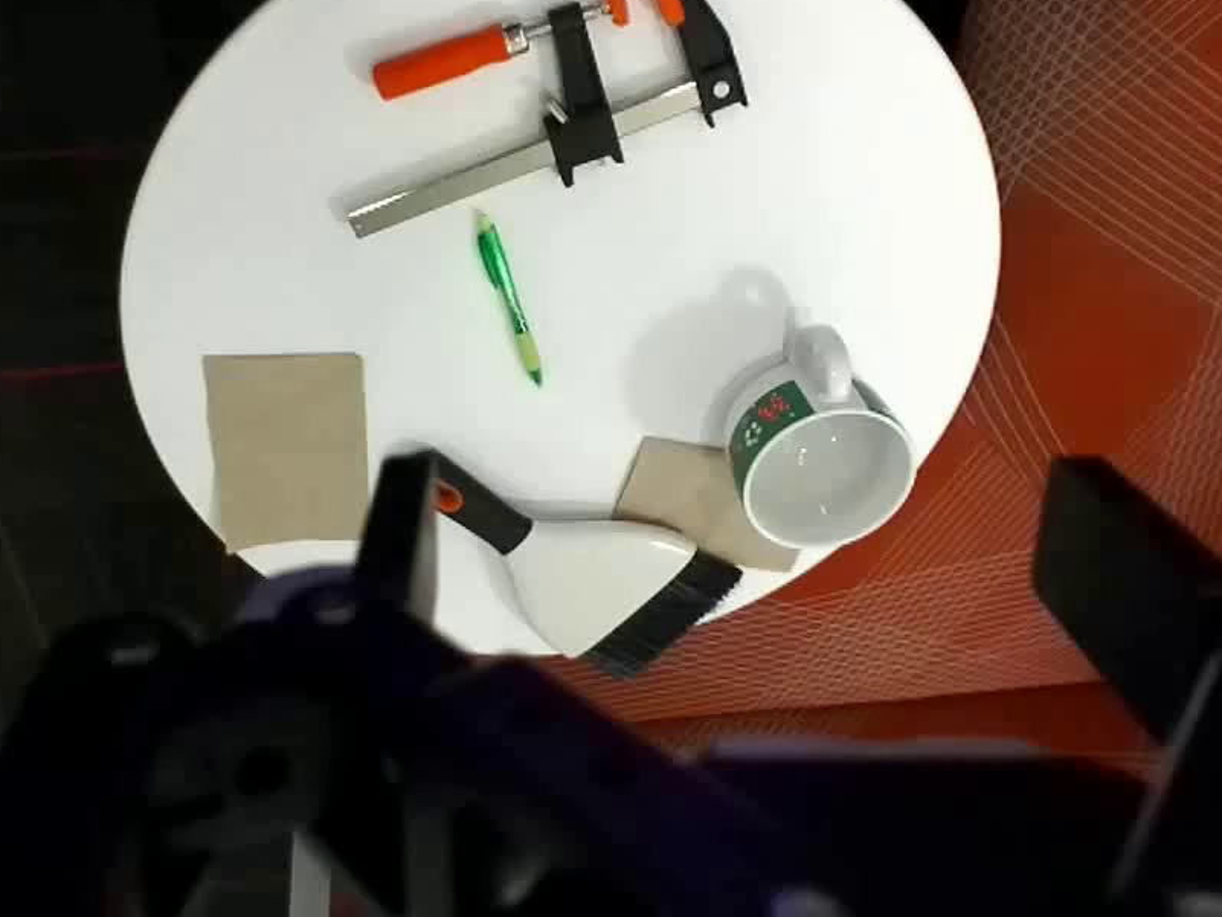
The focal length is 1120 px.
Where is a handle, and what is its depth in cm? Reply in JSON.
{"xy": [456, 57], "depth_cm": 63.8}
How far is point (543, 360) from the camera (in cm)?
77.7
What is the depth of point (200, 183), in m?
0.677
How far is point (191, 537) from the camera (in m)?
1.772
